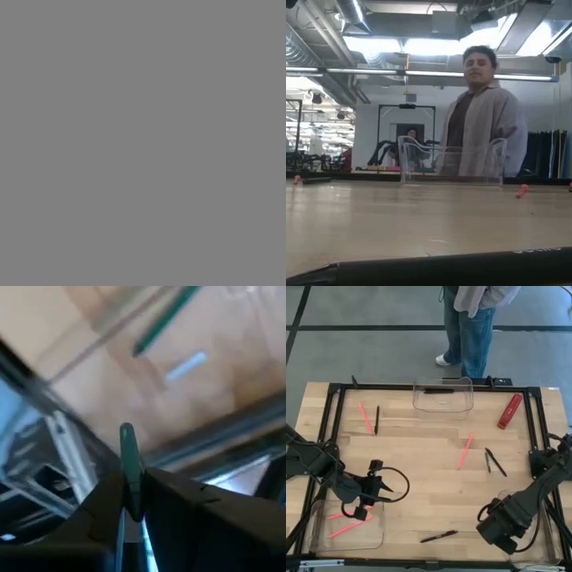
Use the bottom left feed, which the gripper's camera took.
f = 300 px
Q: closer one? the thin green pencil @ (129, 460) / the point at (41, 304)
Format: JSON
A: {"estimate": "thin green pencil @ (129, 460)"}
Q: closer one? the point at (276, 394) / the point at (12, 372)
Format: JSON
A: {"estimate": "point at (12, 372)"}
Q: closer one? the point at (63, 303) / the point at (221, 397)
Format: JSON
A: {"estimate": "point at (63, 303)"}
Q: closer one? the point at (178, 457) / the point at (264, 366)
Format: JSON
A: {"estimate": "point at (264, 366)"}
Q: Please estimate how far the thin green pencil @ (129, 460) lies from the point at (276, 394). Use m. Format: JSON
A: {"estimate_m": 0.266}
